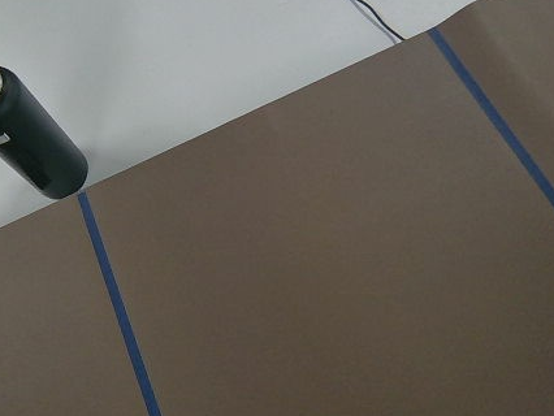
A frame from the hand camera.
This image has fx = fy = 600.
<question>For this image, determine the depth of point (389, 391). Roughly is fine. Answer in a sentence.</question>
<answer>Seen from the camera, point (389, 391) lies at a depth of 20 in.</answer>
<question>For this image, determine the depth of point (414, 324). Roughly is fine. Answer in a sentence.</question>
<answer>Seen from the camera, point (414, 324) lies at a depth of 21 in.</answer>
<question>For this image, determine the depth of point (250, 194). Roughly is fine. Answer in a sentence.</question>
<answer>Seen from the camera, point (250, 194) lies at a depth of 23 in.</answer>
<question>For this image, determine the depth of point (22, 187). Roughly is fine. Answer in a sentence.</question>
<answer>Seen from the camera, point (22, 187) lies at a depth of 29 in.</answer>
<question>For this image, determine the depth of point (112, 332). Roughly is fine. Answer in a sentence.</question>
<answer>Seen from the camera, point (112, 332) lies at a depth of 22 in.</answer>
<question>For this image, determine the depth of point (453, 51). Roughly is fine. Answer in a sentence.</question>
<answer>Seen from the camera, point (453, 51) lies at a depth of 25 in.</answer>
